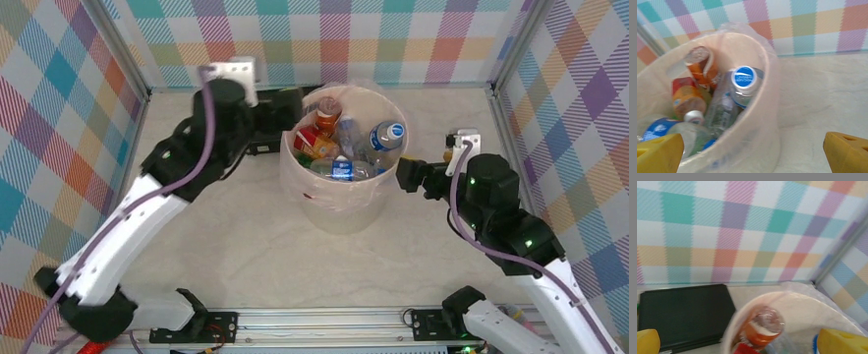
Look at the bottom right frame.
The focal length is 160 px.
side shift to align with the flat black box at (682, 314): Left by 6 in
